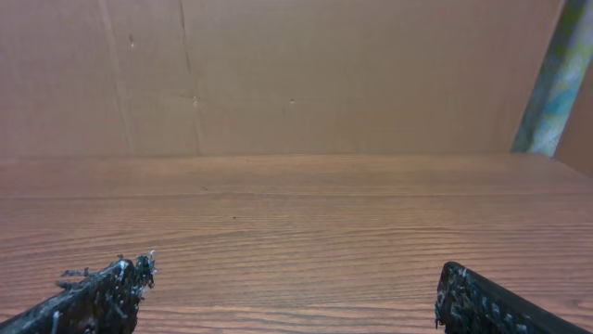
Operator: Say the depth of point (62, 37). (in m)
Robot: 0.540 m
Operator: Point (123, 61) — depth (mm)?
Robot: 560 mm
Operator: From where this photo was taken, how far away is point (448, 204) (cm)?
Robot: 46.7 cm
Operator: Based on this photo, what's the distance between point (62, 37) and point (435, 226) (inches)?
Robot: 27.7 in
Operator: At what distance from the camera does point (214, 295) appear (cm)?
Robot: 31.3 cm
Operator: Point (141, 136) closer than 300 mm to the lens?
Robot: no
